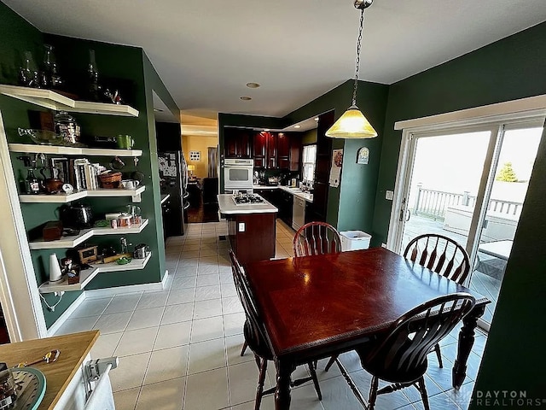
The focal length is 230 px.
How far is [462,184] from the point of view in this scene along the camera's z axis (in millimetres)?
2445

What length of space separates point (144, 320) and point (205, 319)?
577 millimetres

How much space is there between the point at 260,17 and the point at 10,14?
5.95 feet

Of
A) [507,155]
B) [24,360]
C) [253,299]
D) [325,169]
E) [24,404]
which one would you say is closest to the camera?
[24,404]

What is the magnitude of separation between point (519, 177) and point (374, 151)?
1521 millimetres

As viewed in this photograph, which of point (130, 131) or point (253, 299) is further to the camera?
point (130, 131)

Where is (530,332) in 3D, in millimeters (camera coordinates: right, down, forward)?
(709, 351, 623)

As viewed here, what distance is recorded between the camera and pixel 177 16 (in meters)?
1.71

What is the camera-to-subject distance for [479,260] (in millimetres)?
2340

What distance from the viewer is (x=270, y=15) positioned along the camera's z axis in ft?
5.51

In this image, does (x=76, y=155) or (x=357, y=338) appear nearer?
(x=357, y=338)

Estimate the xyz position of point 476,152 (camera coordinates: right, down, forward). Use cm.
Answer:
(202, -52, 225)

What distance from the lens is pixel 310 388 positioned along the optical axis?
1564 millimetres

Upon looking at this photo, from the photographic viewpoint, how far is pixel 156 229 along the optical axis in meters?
2.61

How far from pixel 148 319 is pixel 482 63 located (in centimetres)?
394

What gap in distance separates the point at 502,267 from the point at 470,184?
0.88 metres

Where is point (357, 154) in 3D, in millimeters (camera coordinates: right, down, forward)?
(1168, -705, 3143)

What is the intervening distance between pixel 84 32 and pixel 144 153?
1.07m

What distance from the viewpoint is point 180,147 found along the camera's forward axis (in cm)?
458

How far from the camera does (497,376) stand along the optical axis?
0.69 m

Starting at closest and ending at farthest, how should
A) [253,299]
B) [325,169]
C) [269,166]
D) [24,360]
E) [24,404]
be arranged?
[24,404], [24,360], [253,299], [325,169], [269,166]

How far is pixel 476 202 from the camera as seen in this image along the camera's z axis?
2.21 metres

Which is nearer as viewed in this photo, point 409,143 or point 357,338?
point 357,338
